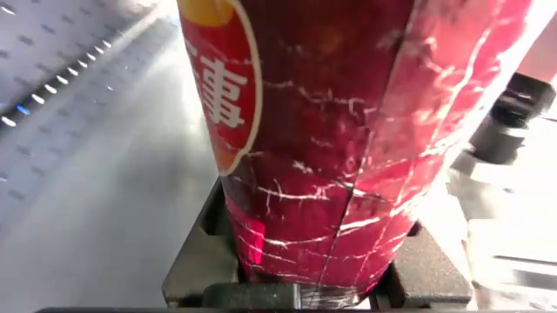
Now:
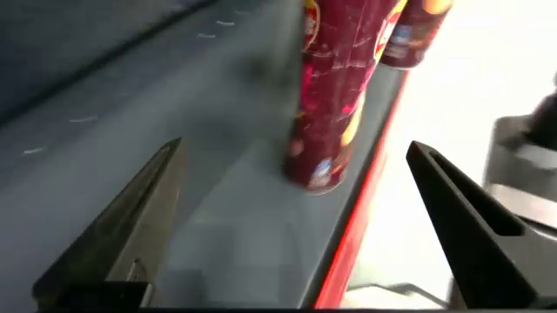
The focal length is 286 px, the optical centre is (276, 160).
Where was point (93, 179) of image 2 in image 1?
out of view
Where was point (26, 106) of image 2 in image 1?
out of view
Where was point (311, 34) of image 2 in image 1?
moved
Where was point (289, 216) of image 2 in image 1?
out of view
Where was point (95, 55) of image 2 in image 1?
out of view
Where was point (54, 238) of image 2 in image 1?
out of view
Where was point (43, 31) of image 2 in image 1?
out of view
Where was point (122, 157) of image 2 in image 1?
out of view
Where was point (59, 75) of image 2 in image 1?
out of view
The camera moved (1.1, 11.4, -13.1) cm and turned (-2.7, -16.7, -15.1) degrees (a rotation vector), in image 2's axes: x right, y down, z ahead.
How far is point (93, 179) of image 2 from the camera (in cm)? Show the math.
Same point in image 1: out of view, so can't triangulate
Depth by eye ~ 29.3 cm
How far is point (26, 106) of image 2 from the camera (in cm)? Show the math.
Same point in image 1: out of view, so can't triangulate
Depth by eye ~ 27.0 cm
